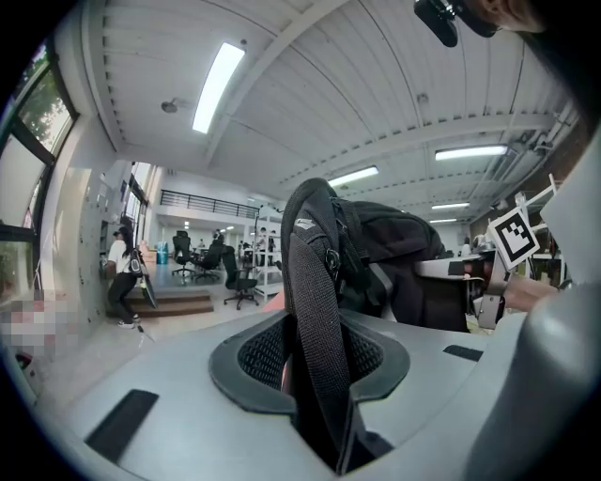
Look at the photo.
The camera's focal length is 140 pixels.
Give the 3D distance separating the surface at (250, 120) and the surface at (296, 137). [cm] Just about 74.7 cm.
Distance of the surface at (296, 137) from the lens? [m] Looks like 1.978 m.
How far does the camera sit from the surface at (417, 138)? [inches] It's roughly 57.8 in from the lens.
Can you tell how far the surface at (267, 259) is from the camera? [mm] 2844 mm from the camera.
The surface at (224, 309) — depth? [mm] Maybe 2190 mm.
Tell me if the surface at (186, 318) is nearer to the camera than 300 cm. Yep
